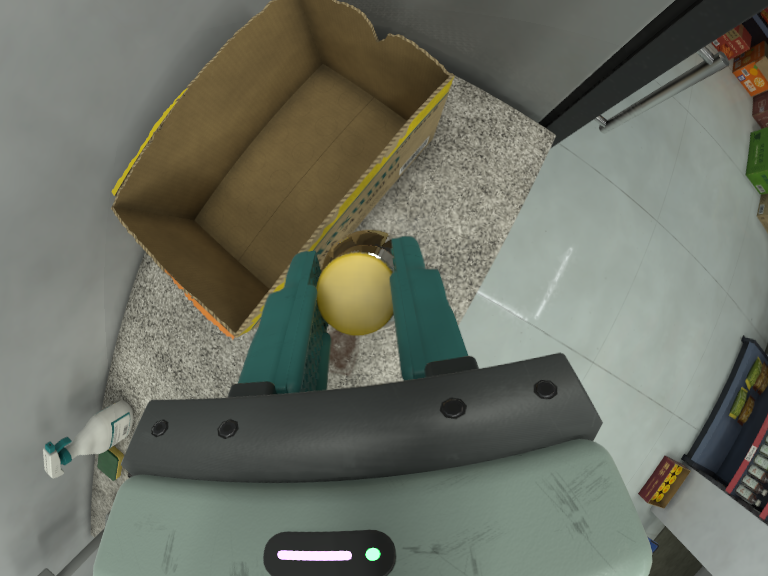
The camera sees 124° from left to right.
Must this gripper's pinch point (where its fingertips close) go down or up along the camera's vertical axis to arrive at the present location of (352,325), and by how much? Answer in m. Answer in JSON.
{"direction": "down", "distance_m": 0.021}

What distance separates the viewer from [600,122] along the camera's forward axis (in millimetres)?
547

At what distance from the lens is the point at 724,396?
1482mm

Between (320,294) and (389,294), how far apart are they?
0.026 m

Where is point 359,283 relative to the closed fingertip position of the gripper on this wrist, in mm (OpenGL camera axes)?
(2, -5, 22)

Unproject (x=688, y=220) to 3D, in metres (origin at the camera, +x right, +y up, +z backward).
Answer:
(1.700, 0.377, -1.453)

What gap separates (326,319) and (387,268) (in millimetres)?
30

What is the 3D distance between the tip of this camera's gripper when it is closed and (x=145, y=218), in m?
0.456

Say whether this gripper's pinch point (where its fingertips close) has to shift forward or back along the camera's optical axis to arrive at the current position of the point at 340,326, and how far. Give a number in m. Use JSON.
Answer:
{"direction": "back", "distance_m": 0.021}

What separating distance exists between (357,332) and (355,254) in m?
0.029

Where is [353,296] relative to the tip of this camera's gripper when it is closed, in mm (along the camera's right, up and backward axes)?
(0, -10, 22)

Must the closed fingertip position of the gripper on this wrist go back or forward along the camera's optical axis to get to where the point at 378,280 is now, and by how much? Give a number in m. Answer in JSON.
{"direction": "back", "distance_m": 0.023}

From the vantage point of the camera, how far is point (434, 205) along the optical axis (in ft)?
1.975

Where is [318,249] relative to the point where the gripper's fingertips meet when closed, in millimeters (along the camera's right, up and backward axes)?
(-72, 42, -290)

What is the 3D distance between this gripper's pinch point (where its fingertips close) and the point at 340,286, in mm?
24

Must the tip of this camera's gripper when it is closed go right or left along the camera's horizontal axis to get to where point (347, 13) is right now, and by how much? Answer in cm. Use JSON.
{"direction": "left", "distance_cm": 3.6}

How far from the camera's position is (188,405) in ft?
0.220

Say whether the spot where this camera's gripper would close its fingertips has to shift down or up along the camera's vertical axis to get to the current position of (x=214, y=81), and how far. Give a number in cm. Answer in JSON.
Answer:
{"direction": "up", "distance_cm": 27.6}

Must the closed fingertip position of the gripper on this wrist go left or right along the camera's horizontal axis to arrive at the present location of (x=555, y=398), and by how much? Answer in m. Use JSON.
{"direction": "right", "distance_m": 0.042}

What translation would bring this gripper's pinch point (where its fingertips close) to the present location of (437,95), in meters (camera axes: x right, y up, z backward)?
(0.072, 0.214, -0.212)
